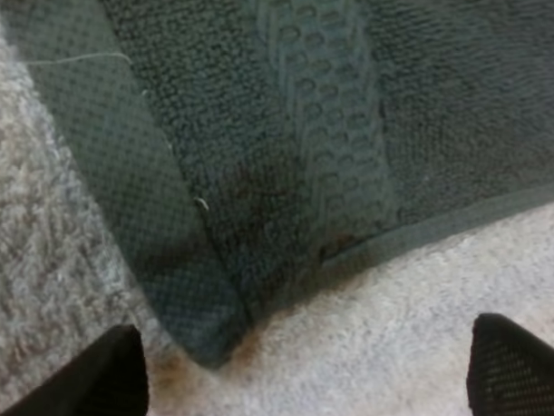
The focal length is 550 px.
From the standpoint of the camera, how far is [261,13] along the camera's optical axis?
124 millimetres

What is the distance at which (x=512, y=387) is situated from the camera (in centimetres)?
8.3

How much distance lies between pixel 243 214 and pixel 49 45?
0.176ft

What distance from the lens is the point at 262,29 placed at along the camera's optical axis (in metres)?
0.124

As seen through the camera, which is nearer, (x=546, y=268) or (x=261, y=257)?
(x=261, y=257)

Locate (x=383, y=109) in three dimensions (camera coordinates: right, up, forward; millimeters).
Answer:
(27, 25, 141)

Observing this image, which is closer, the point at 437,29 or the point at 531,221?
the point at 437,29

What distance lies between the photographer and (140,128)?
11.9cm

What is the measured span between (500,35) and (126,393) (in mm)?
130

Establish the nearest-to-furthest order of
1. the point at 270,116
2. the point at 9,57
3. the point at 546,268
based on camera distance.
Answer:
the point at 9,57 → the point at 270,116 → the point at 546,268

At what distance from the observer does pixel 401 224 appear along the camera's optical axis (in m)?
0.151

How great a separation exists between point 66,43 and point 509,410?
4.05 inches

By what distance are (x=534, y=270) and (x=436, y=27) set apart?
0.279 ft

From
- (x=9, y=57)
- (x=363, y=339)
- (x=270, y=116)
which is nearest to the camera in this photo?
(x=9, y=57)

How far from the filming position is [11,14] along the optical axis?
0.106 m

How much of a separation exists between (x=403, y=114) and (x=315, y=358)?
0.226 ft

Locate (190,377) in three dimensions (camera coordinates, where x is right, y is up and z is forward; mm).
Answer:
(-21, -42, 136)

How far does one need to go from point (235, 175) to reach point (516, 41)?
0.289ft

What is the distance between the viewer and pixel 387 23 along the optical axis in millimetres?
136

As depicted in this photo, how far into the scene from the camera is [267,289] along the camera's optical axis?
0.139m

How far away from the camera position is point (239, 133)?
127mm

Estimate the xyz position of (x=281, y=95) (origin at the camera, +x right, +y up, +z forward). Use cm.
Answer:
(0.1, 2.6, 12.9)

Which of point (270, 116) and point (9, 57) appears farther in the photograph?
point (270, 116)
